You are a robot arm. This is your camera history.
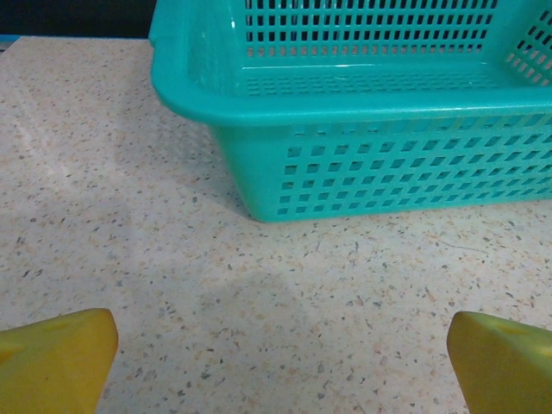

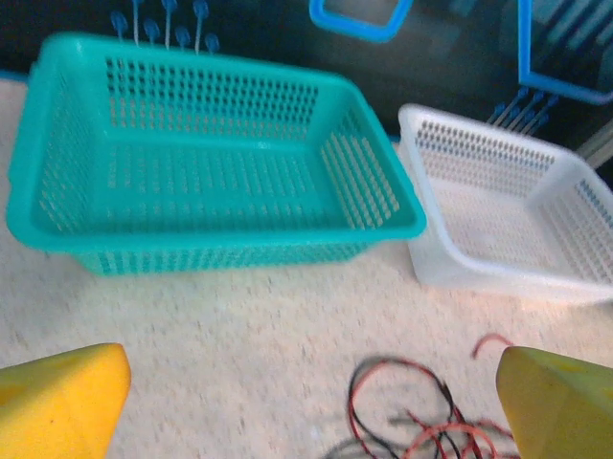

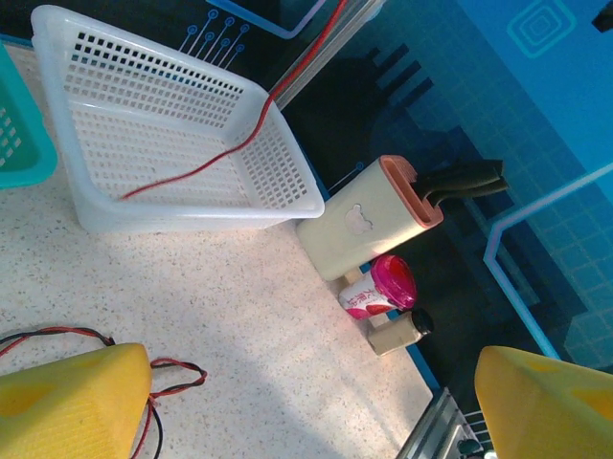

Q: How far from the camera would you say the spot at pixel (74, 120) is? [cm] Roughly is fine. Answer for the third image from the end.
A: From the lens, the spot at pixel (74, 120) is about 27cm away.
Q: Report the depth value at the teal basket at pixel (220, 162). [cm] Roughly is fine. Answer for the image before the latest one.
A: The estimated depth of the teal basket at pixel (220, 162) from the camera is 47cm.
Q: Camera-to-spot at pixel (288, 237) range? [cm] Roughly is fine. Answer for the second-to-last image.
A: The depth of the spot at pixel (288, 237) is 31cm.
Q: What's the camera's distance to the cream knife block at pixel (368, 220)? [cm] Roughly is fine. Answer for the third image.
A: The cream knife block at pixel (368, 220) is at a depth of 58cm.
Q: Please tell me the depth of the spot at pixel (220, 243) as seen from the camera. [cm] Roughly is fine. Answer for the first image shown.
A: The distance between the lens and the spot at pixel (220, 243) is 20cm.
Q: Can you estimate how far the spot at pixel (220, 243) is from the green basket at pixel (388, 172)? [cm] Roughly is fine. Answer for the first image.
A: The green basket at pixel (388, 172) and the spot at pixel (220, 243) sit about 10cm from each other.
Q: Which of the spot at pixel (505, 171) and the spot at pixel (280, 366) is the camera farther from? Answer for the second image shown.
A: Of the spot at pixel (505, 171) and the spot at pixel (280, 366), the more remote from the camera is the spot at pixel (505, 171).
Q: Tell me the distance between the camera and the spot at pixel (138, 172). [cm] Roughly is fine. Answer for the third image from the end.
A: The image puts the spot at pixel (138, 172) at a depth of 24cm.
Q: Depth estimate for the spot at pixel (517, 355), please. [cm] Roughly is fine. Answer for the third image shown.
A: The camera sees the spot at pixel (517, 355) at a depth of 8cm.
